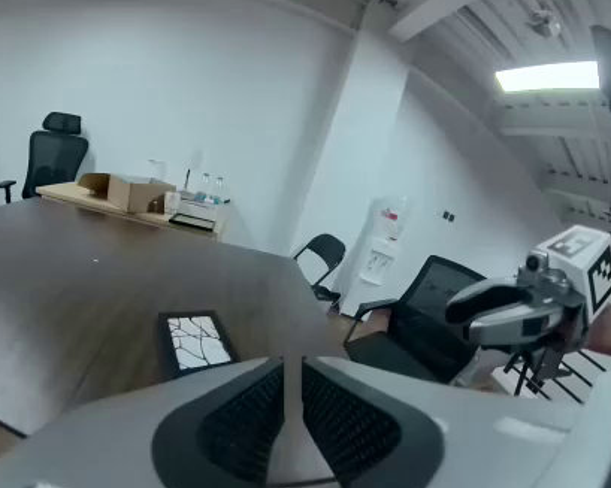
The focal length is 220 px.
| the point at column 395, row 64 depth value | 5.0 feet |
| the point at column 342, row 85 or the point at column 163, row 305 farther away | the point at column 342, row 85 |
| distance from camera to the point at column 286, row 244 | 6.4 feet |
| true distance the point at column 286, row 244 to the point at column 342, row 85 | 4.5 feet |
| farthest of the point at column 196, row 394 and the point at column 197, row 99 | the point at column 197, row 99 |
